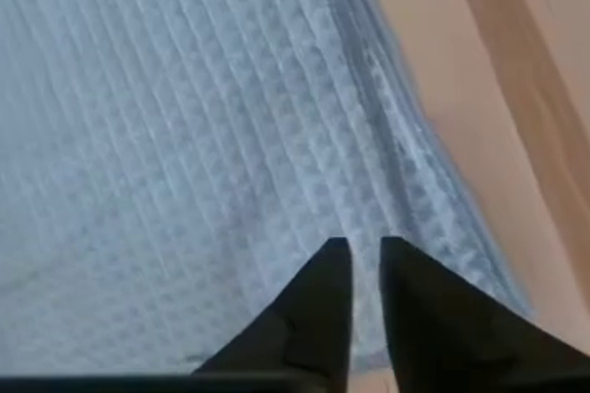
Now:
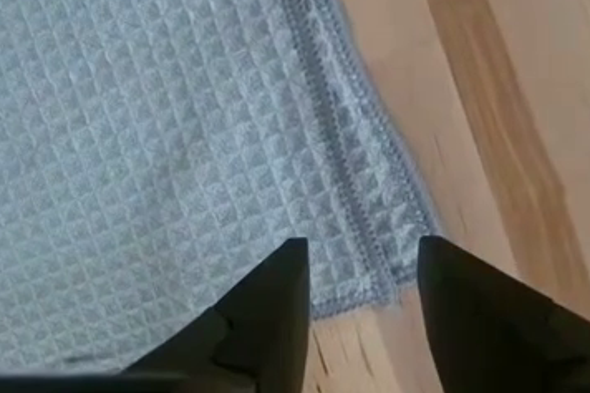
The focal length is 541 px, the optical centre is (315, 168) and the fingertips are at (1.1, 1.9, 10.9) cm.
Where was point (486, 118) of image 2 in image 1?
[552, 168]
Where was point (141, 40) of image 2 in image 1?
[216, 99]
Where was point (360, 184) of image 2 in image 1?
[427, 233]
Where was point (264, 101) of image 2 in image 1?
[332, 155]
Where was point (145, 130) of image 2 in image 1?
[219, 183]
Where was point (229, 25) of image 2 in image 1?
[297, 83]
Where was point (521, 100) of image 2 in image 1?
[588, 149]
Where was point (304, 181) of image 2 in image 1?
[372, 231]
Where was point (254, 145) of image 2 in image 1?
[323, 196]
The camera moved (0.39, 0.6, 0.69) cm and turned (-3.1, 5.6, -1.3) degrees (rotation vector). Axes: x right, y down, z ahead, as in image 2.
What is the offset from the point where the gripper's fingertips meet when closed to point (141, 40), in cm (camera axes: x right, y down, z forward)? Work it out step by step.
Same point in image 1: (216, 99)
Lens distortion: small
Corrected for the turn = (216, 99) rotated by (3.1, -5.6, 1.3) degrees = (161, 64)
Disparity in y = 64 - 40 = 24 px
Pixels from centre = 64 - 168 = -104 px
Depth = (focal length * move down - pixels from centre * move ahead) / disparity = (541 * 0.6 - (-104) * 0.69) / 24 = (324.6 - (-71.76)) / 24 = 396.36 / 24 = 16.5 cm
Right of the camera = (x - centre x) * depth / focal length = (141 - 315) * 16.5 / 541 = -5.3 cm
Down from the camera = (y - centre y) * depth / focal length = (40 - 168) * 16.5 / 541 = -3.9 cm
From the fingertips = (right, down, depth) - fingertips = (-5.3, -3.9, 16.5) - (1.1, 1.9, 10.9) = (-6.4, -5.8, 5.6) cm
Between the fingers? no
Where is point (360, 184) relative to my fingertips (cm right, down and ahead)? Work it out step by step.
Same point in image 1: (427, 233)
Lens distortion: small
Corrected for the turn = (427, 233) rotated by (3.1, -5.6, 1.3) degrees = (371, 205)
Disparity in y = 205 - 184 = 21 px
Pixels from centre = 205 - 168 = 37 px
Depth = (focal length * move down - pixels from centre * move ahead) / disparity = (541 * 0.6 - 37 * 0.69) / 21 = (324.6 - 25.53) / 21 = 299.07 / 21 = 14.2 cm
Right of the camera = (x - centre x) * depth / focal length = (360 - 315) * 14.2 / 541 = 1.2 cm
Down from the camera = (y - centre y) * depth / focal length = (184 - 168) * 14.2 / 541 = 0.4 cm
From the fingertips = (right, down, depth) - fingertips = (1.2, 0.4, 14.2) - (1.1, 1.9, 10.9) = (0.1, -1.5, 3.3) cm
Between the fingers? no
